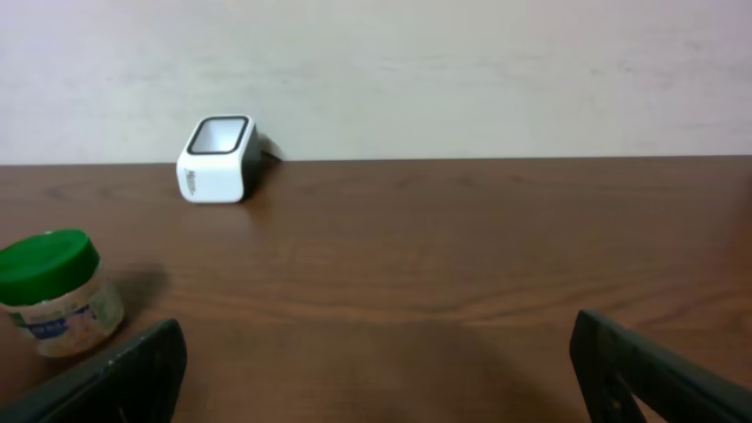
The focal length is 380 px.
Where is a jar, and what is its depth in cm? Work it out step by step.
Location: (61, 303)
Edges: (28, 238), (83, 351)
Apparent size = sqrt((83 - 28)^2 + (351 - 238)^2) = 126 px
Actual size ≈ 9.9 cm
Distance from the camera = focal length * actual size / apparent size = 380 * 9.9 / 126 = 29.9 cm
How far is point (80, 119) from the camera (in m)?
0.621
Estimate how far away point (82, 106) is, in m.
0.610
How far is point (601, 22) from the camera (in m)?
0.491
